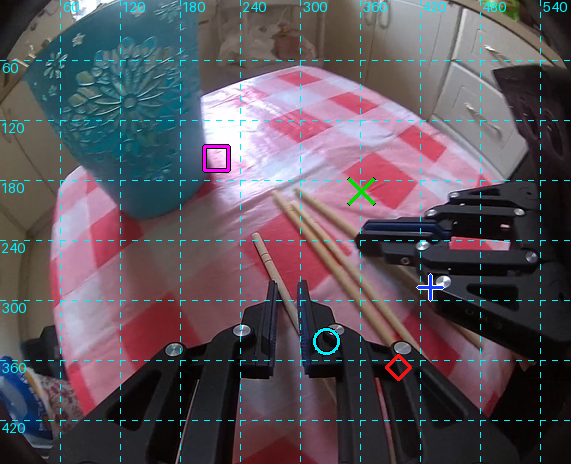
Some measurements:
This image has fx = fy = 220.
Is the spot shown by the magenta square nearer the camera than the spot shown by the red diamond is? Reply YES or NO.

NO.

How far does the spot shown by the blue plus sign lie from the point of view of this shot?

Approximately 8.0 centimetres.

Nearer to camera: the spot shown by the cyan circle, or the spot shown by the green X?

The spot shown by the cyan circle.

